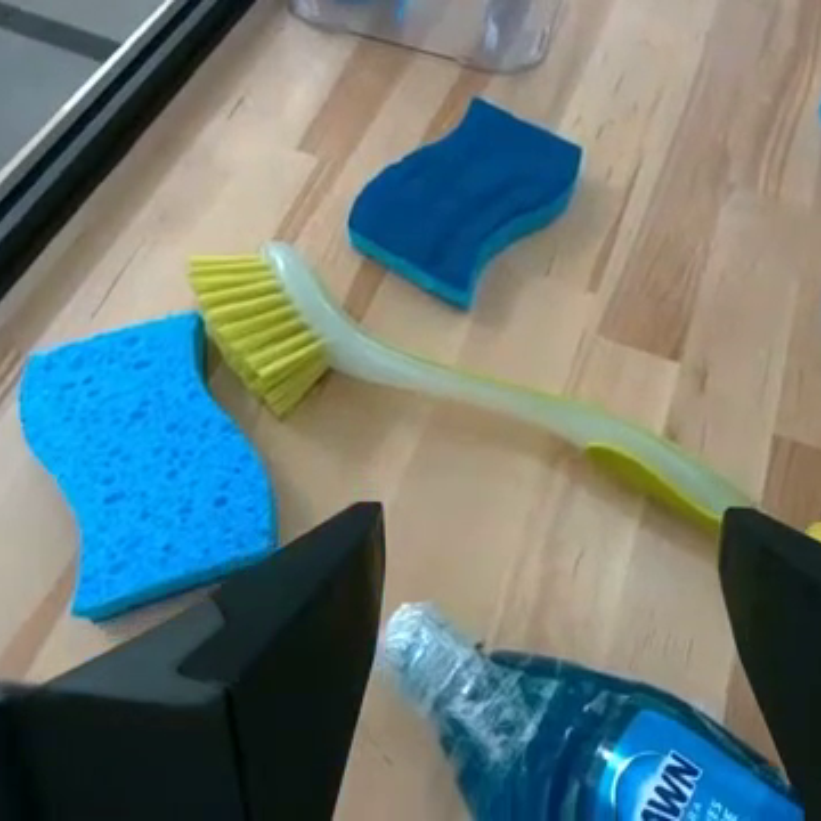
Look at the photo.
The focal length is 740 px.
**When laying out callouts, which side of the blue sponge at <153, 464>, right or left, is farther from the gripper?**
Left

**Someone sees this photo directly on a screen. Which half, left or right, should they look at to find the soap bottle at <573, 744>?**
Right

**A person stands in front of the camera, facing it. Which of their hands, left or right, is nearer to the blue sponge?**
Right

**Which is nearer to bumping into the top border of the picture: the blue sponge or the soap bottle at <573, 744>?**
The blue sponge

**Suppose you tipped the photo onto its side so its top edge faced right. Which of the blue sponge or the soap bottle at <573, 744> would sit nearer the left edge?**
The soap bottle

